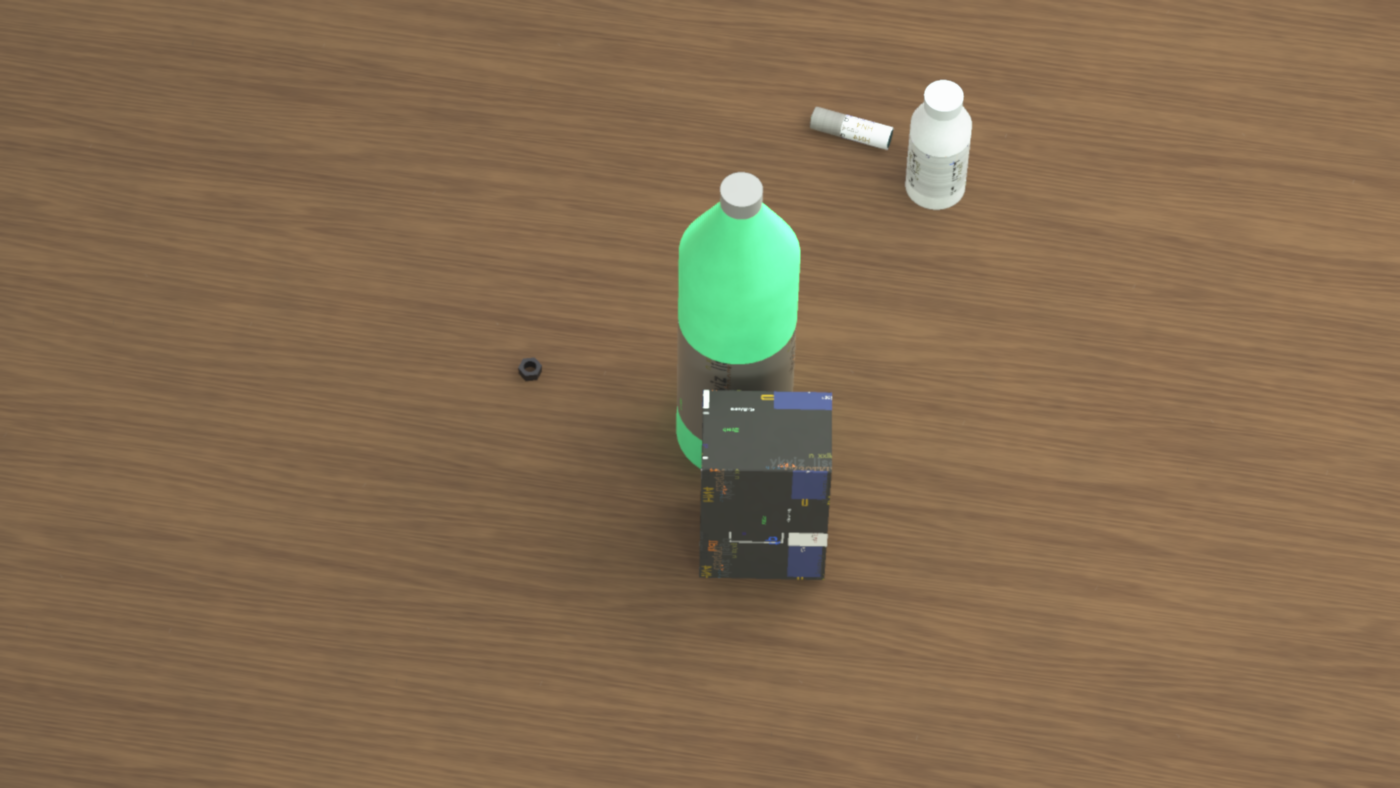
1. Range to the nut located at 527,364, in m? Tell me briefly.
The camera sees the nut located at 527,364 at a depth of 3.32 meters.
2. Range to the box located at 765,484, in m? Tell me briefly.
The camera sees the box located at 765,484 at a depth of 3.11 meters.
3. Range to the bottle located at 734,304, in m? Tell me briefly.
The camera sees the bottle located at 734,304 at a depth of 3.07 meters.
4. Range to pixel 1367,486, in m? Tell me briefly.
The camera sees pixel 1367,486 at a depth of 3.27 meters.
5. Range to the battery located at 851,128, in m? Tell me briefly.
The camera sees the battery located at 851,128 at a depth of 3.43 meters.
